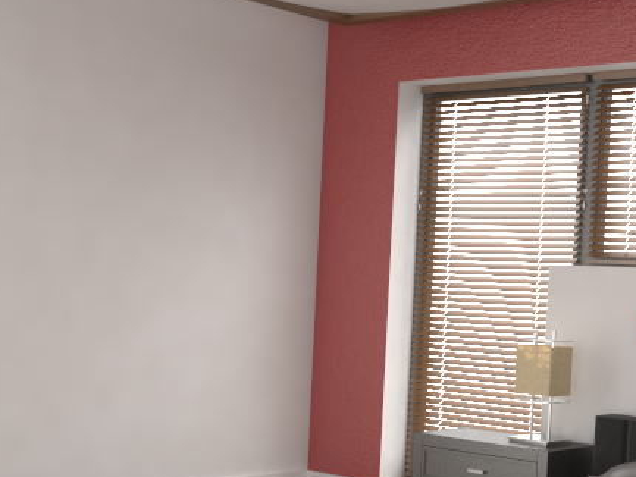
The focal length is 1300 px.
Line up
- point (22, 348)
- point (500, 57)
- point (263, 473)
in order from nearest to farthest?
1. point (22, 348)
2. point (500, 57)
3. point (263, 473)

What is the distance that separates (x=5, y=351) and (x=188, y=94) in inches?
61.5

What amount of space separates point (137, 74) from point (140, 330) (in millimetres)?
1181

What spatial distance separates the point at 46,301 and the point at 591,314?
2384 mm

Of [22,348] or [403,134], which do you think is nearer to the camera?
[22,348]

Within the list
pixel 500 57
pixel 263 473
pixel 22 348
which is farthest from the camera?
pixel 263 473

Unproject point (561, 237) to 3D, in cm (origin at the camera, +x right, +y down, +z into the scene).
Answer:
(115, 0, 617)

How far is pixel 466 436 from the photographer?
5.70 metres

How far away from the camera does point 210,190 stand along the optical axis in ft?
20.9

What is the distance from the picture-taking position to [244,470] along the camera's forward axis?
21.6 feet

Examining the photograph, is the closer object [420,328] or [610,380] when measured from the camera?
[610,380]

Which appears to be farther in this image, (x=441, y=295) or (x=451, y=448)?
(x=441, y=295)

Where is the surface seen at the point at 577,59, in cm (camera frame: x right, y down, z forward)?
(117, -80, 596)

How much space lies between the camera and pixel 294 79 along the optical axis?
6.81 m

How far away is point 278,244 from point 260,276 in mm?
209

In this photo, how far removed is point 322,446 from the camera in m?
6.86

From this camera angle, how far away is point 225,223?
21.2ft

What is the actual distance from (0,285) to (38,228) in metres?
0.31

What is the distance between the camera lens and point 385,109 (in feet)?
22.0

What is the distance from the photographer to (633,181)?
19.7 feet

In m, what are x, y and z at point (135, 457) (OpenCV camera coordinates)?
(-0.85, 1.02, 6.04)

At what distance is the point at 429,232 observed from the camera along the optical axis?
265 inches

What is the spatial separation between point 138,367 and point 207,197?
35.9 inches
